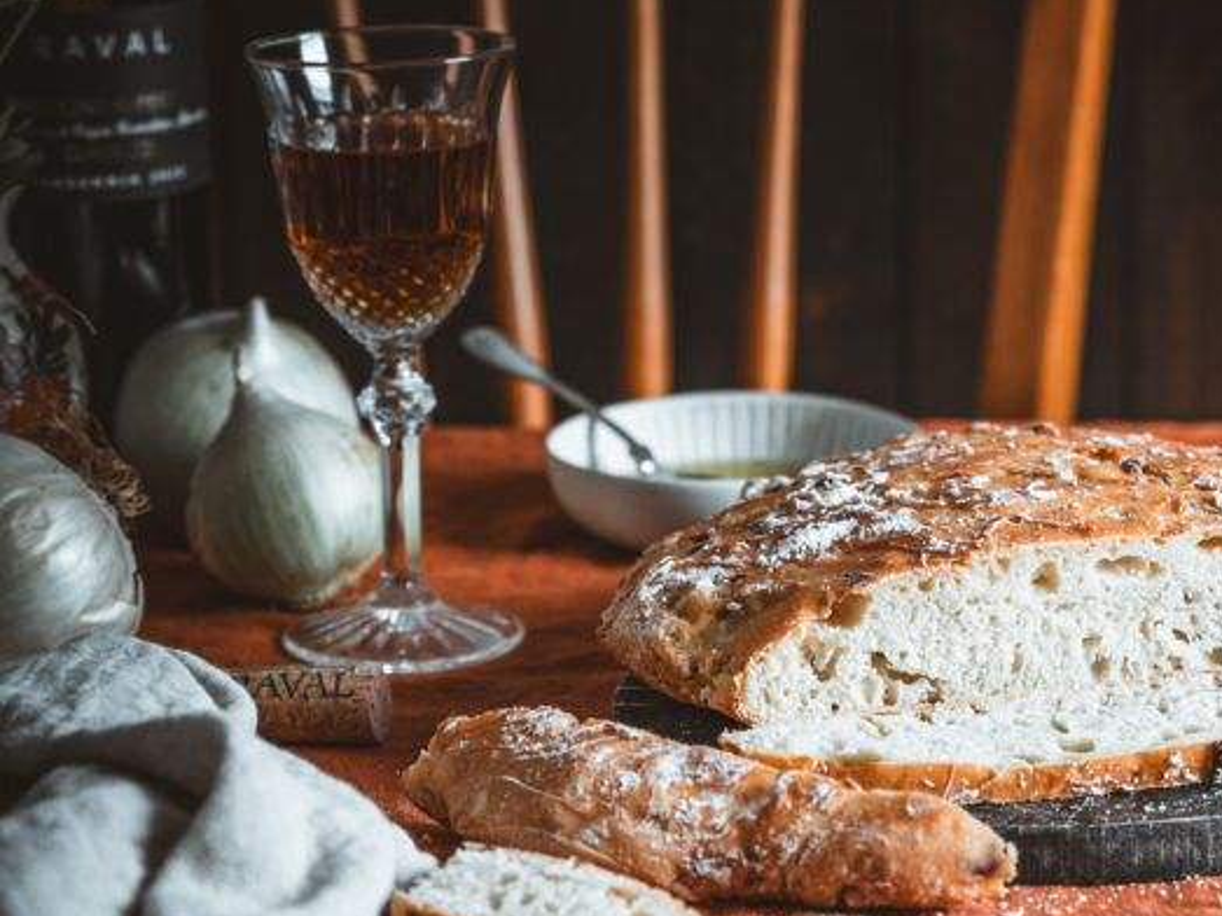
proximity winner the wine glass at (389,279) vs the small white bowl at (697,442)	the wine glass
farthest of the point at (1050,568) and the point at (64,197)	the point at (64,197)
the spoon in bowl at (559,389) distance from the point at (99,115)	0.2m
far object the spoon in bowl at (559,389) vs the point at (807,718)	the spoon in bowl at (559,389)
the point at (99,115) depth value	1.3m
